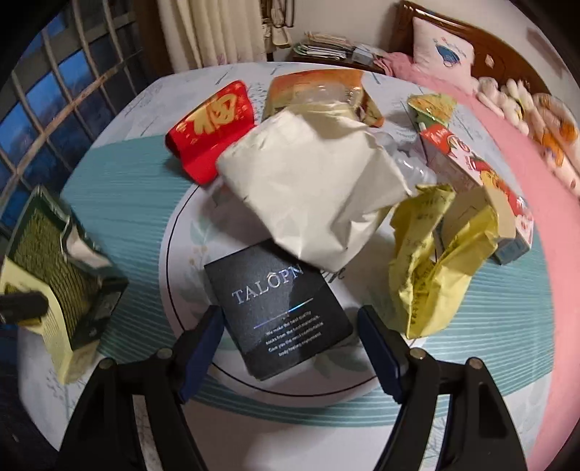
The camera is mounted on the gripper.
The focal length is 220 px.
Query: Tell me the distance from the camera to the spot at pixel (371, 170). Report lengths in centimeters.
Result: 9.8
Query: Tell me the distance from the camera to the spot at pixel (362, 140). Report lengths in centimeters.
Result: 9.8
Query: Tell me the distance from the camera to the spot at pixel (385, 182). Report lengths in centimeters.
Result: 9.2
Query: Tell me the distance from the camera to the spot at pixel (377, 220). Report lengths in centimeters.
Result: 9.9
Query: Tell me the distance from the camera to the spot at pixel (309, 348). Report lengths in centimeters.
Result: 10.9
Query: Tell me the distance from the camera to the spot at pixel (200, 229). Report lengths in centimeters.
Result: 14.5
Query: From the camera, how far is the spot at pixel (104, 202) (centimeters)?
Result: 16.2
